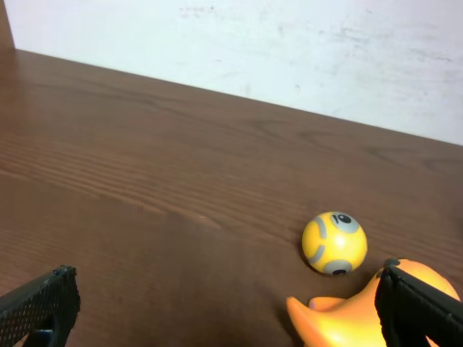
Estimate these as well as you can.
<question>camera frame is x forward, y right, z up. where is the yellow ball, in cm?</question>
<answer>(27.3, 9.6, -5.4)</answer>
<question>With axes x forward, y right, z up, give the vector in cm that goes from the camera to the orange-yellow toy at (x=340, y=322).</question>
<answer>(20.2, 7.6, -9.7)</answer>
